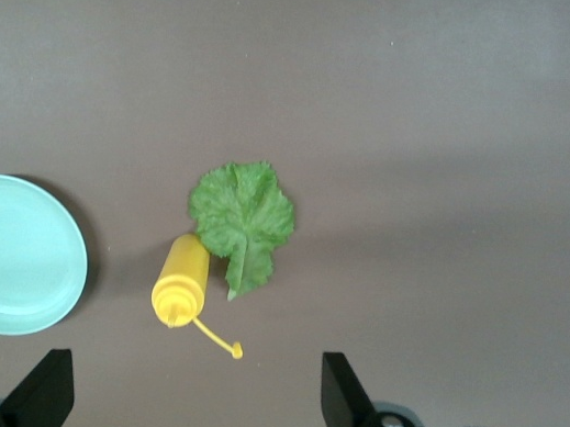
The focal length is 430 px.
Tell me the horizontal and vertical moves to align the end effector with the green lettuce leaf seen at (242, 217).
2.9 centimeters to the right, then 0.9 centimeters up
How far does the arm still need to advance before the fingertips are even with the yellow mustard bottle seen at (180, 280)?
21.4 centimeters
gripper has to go right for the yellow mustard bottle seen at (180, 280)? True or false?
False
How far must I translate sideways so my jaws align with the mint green plate seen at (2, 254)?
26.0 centimeters to the left
